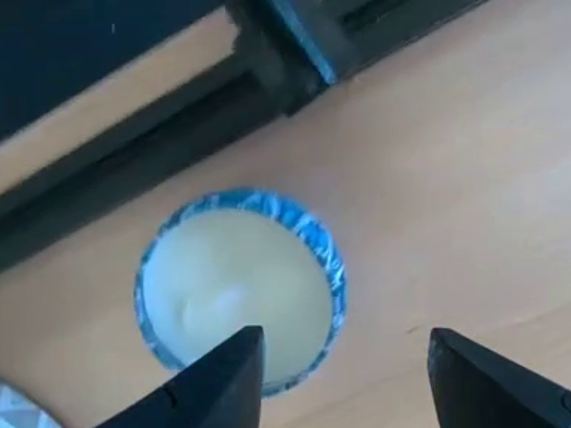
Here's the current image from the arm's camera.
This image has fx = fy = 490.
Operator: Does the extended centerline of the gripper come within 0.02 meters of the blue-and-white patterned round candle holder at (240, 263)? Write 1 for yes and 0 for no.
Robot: 0
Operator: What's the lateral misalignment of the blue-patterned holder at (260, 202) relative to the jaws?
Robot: left by 0.023 meters
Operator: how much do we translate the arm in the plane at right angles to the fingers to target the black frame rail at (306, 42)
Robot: left by 0.011 meters, up by 0.066 meters
